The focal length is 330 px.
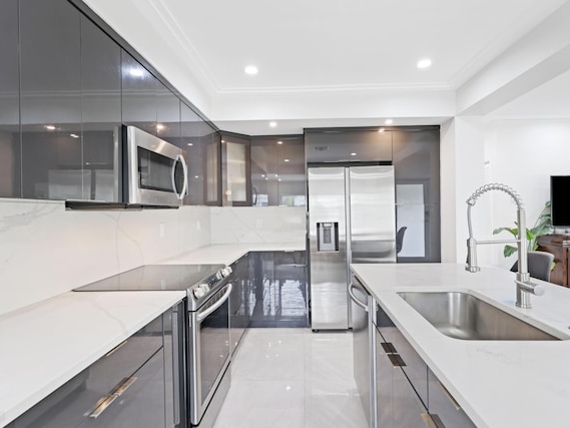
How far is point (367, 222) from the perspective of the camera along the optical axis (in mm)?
3528

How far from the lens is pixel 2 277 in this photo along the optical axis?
1.38m

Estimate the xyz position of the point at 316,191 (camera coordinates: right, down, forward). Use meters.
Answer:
(0.34, -0.24, 3.56)

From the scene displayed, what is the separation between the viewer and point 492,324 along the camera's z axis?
1.39m

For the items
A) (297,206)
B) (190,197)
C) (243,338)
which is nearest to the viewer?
(190,197)

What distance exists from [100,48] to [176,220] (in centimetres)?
178

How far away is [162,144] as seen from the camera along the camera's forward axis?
204 cm

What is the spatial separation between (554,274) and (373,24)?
3918mm

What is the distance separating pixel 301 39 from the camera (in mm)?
2374

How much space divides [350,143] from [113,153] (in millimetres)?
2625

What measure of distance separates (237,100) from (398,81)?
160cm

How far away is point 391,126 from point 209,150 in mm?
1993

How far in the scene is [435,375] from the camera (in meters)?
0.85

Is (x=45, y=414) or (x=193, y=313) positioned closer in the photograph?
(x=45, y=414)

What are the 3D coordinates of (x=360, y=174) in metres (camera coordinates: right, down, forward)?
(0.81, -0.42, 3.52)

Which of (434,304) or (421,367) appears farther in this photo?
(434,304)

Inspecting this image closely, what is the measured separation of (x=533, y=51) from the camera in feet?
7.12

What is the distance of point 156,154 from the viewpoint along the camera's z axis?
198 cm

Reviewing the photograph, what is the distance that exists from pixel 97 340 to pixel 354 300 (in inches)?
54.9

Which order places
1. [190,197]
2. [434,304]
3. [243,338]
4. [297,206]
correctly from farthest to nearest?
1. [297,206]
2. [243,338]
3. [190,197]
4. [434,304]

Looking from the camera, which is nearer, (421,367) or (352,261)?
(421,367)

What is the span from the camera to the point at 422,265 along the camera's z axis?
88.6 inches

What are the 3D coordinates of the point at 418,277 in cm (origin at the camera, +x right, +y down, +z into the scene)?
(76, 36, 186)
